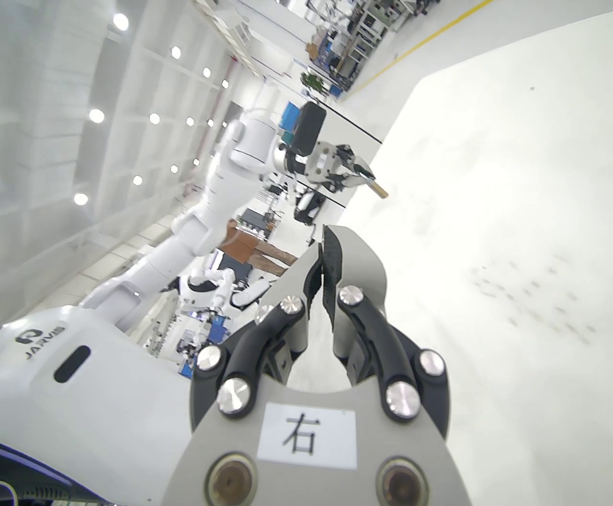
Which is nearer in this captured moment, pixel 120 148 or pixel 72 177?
pixel 72 177

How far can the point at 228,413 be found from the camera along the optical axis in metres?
0.054

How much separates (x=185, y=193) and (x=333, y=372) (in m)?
7.044

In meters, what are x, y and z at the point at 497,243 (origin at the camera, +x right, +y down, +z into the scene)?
(0.203, 0.004, 0.247)

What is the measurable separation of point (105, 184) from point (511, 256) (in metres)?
5.430

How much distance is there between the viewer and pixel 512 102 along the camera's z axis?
0.302m

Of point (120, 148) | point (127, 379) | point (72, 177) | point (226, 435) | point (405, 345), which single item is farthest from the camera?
point (120, 148)

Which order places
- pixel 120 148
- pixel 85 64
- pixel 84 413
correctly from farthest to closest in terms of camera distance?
pixel 120 148 > pixel 85 64 > pixel 84 413

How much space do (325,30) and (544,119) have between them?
21.603ft

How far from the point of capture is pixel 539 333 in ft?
0.592

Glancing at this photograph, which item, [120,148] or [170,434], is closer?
[170,434]

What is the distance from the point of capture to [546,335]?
0.176 meters

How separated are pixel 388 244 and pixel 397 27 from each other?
5958 mm

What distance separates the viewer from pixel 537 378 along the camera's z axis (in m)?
0.170

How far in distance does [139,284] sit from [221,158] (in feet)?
1.185

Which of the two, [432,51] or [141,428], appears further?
[432,51]

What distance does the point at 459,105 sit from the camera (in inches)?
16.13

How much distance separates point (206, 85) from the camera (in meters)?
5.302

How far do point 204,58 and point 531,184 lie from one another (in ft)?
21.414

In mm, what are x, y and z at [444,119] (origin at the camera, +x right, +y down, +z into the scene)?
(255, -234, 437)

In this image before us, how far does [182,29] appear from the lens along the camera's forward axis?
3.738 metres

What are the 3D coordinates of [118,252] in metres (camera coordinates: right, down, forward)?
(-4.317, 0.284, 4.800)

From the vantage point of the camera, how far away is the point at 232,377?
0.203ft
